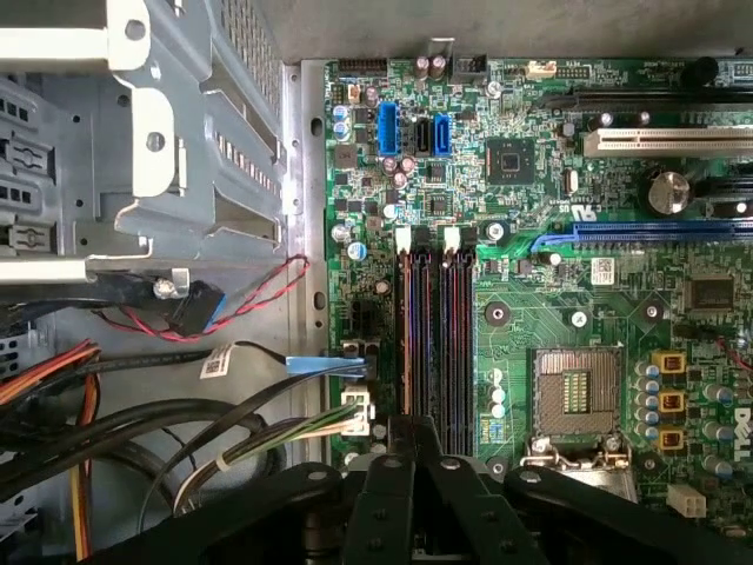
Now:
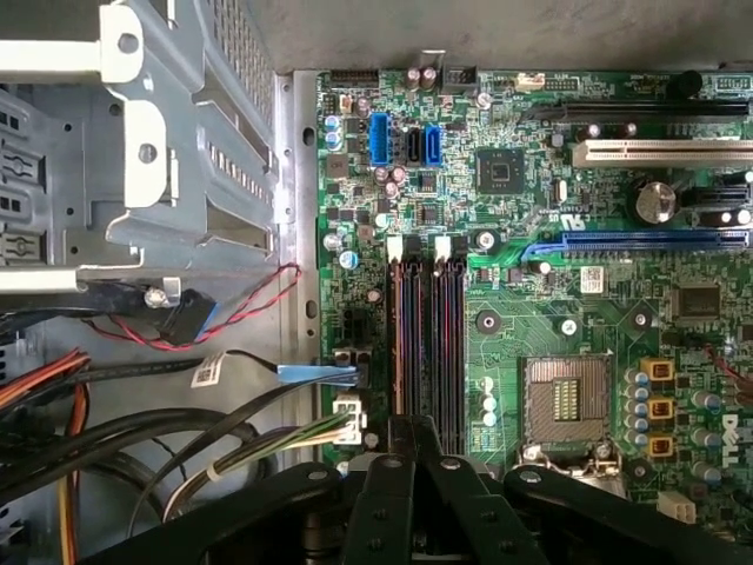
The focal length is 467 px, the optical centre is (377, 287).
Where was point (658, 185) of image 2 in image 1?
[671, 175]
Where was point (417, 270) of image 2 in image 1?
[425, 261]
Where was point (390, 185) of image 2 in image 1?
[398, 175]
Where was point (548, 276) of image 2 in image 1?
[559, 267]
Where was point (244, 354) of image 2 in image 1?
[252, 346]
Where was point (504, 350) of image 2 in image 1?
[513, 342]
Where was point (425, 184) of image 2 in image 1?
[434, 174]
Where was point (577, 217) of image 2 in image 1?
[588, 207]
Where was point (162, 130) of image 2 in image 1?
[170, 118]
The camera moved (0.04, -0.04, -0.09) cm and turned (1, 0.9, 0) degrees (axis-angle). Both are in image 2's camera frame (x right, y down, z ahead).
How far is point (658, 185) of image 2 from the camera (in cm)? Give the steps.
Match in image 1: (671, 175)
Lens distortion: small
Corrected for the turn = (671, 175) rotated by (-1, -0.9, 0) degrees = (660, 185)
Parallax in x = 660 - 658 = 2 px, too small to triangulate
Estimated depth ≈ 21.9 cm
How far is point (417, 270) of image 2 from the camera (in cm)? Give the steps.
Match in image 1: (425, 261)
Lens distortion: small
Corrected for the turn = (425, 261) rotated by (-1, -0.9, 0) degrees = (418, 269)
Parallax in x = 418 - 417 = 1 px, too small to triangulate
Estimated depth ≈ 20.9 cm
